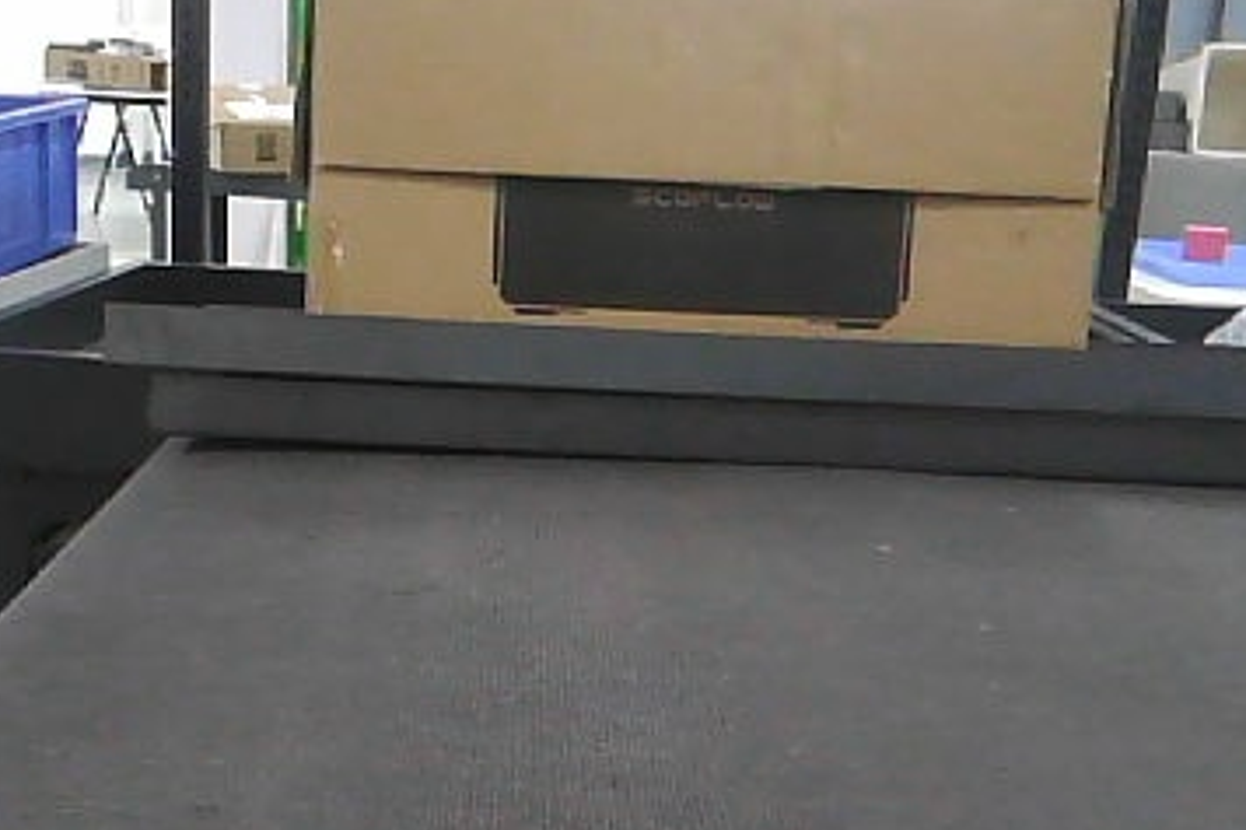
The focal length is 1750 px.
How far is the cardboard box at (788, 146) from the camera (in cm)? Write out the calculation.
Physical size ~ 45.7 cm
Edge pixels: (314, 127), (1105, 159)
Apparent size = sqrt((1105 - 314)**2 + (159 - 127)**2) = 792 px
Distance = focal length * physical size / apparent size = 1750 * 45.7 / 792 = 101.0 cm
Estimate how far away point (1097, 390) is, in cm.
100.4
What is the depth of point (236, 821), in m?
0.55
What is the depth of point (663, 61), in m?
1.00
